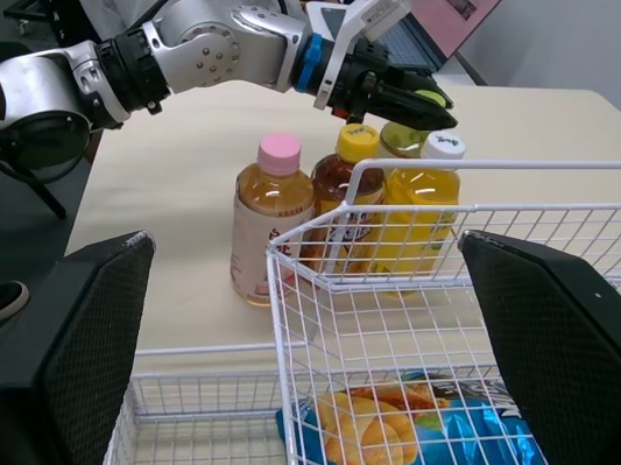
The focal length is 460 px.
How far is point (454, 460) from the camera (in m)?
0.23
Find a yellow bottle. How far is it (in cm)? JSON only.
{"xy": [417, 185], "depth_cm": 35.2}
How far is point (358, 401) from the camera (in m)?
0.29
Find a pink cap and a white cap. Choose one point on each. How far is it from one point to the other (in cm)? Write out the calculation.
Pink cap: pixel (277, 150), depth ≈ 32.4 cm
White cap: pixel (443, 145), depth ≈ 34.1 cm
Difference across the image ≈ 12.5 cm
Depth difference = 34.1 − 32.4 = 1.7 cm
Distance = √(difference across the image² + depth difference²) = √(12.5² + 1.7²) = 12.6 cm
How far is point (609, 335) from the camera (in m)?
0.06
